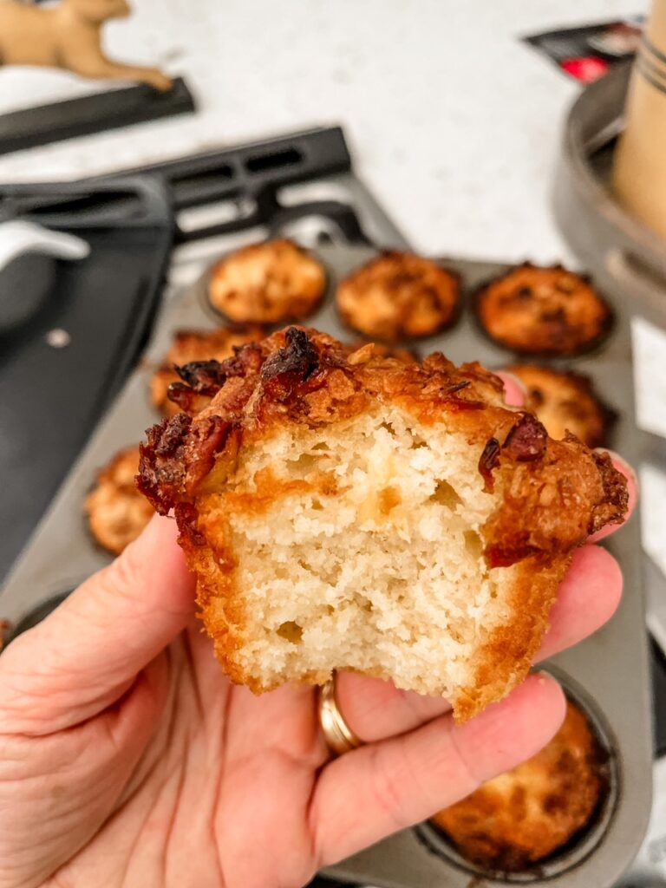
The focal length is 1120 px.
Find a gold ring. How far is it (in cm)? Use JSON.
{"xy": [335, 721], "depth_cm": 22.8}
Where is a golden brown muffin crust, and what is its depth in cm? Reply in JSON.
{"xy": [341, 395], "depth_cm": 17.7}
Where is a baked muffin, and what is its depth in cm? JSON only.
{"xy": [374, 519], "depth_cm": 18.0}
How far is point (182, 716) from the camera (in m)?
0.23
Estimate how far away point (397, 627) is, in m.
0.19
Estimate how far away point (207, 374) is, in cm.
19.7
